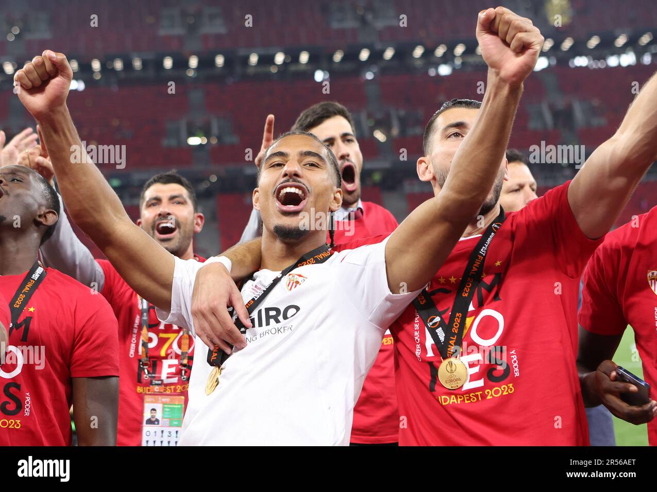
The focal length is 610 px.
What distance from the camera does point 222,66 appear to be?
2400cm

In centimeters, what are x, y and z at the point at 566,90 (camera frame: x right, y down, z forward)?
(913, -598, 2356)

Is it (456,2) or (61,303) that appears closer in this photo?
(61,303)

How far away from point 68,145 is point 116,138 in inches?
813

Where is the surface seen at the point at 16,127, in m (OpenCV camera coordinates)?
(-10.87, -4.12, 21.33)

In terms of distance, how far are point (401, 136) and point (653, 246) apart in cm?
2086

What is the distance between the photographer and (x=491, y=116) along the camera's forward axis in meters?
1.82

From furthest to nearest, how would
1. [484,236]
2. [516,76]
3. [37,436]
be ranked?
[37,436], [484,236], [516,76]

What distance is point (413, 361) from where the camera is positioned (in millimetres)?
2063

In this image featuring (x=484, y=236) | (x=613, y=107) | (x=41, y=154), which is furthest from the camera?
(x=613, y=107)

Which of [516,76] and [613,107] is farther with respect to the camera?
[613,107]

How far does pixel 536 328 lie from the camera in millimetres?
1950

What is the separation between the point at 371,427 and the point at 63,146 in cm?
201

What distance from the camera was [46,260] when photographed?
11.9ft

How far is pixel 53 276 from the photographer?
3.05m

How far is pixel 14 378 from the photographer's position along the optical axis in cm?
269

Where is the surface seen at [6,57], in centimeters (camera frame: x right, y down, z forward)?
(-1142, -668, 2172)

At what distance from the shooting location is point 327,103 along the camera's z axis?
418cm

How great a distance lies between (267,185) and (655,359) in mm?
1557

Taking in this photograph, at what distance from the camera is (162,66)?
23856 millimetres

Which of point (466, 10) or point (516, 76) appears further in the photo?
point (466, 10)

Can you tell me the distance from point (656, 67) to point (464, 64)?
6886 millimetres

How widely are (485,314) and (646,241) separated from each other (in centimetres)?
74
